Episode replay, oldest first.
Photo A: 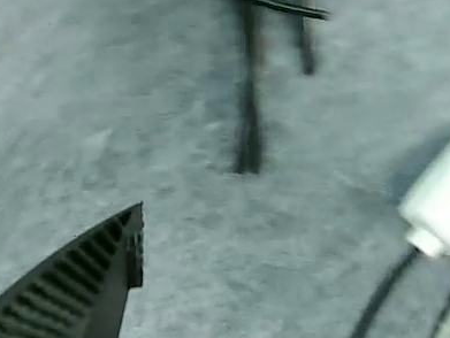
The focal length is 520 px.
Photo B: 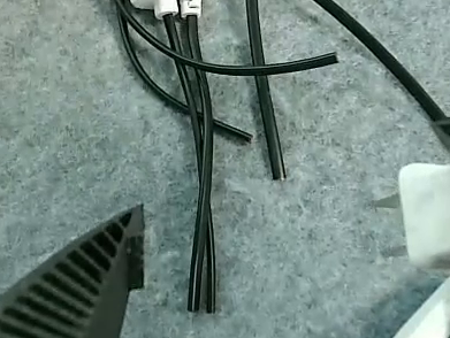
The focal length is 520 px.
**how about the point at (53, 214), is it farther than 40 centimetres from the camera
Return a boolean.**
false

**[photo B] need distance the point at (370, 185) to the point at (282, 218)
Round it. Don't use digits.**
four centimetres

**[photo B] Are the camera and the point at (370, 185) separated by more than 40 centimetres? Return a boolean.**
false

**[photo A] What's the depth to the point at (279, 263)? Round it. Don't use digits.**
twenty-four centimetres

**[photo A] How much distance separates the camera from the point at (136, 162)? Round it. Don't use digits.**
twenty-three centimetres

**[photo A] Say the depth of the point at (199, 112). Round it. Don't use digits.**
twenty-three centimetres

